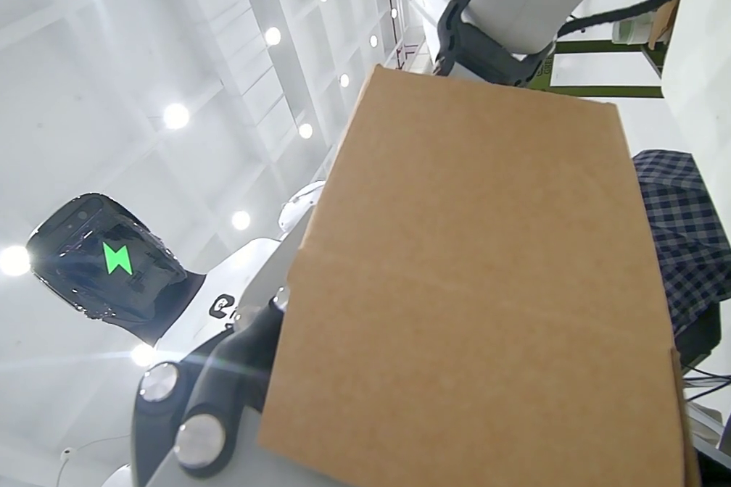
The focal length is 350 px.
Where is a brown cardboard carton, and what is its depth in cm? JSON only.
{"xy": [477, 341], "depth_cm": 5.9}
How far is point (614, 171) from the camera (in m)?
0.09
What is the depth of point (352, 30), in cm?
594.3
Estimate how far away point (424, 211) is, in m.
0.08
